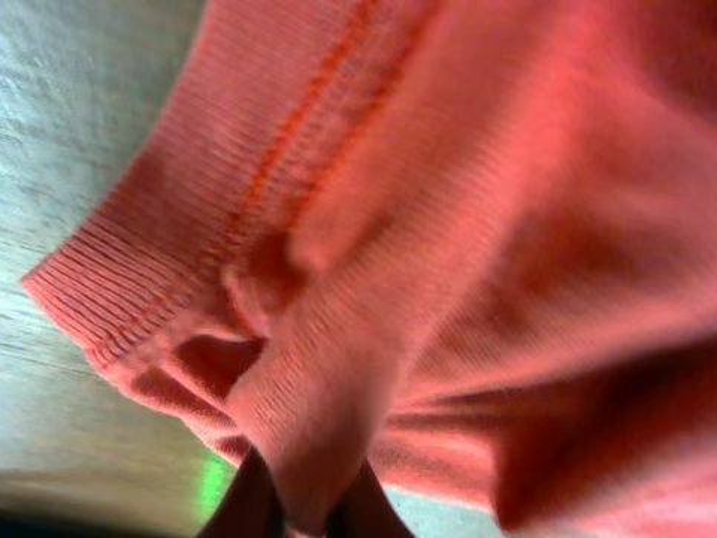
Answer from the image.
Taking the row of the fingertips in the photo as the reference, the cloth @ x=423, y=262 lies above it.
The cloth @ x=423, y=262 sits 7.5 cm from the camera.
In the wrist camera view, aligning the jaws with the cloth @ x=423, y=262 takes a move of 1.8 cm to the right and 4.0 cm up.
